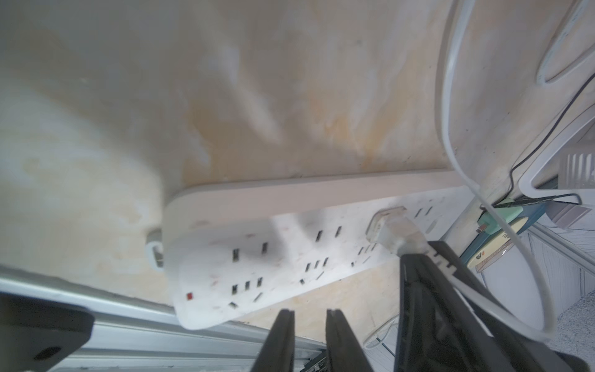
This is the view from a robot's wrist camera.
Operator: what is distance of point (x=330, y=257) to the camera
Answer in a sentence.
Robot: Looking through the camera, point (x=330, y=257) is about 12.9cm away.
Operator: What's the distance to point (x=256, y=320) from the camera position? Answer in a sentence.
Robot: Point (x=256, y=320) lies at roughly 18.6cm from the camera.
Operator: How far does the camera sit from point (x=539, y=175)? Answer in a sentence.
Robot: The camera is separated from point (x=539, y=175) by 31.7cm.
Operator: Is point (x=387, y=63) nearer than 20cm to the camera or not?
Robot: yes
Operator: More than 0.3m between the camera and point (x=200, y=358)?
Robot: no
